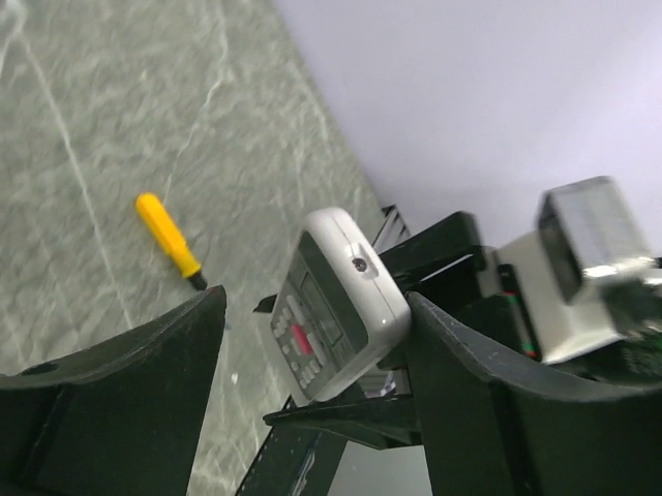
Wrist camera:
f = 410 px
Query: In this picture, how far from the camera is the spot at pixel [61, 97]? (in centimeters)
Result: 32.3
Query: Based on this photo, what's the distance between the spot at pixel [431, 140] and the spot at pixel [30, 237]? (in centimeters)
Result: 56.5
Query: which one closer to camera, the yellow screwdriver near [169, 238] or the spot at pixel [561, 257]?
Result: spot at pixel [561, 257]
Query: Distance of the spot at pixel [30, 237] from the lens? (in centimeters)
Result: 28.6
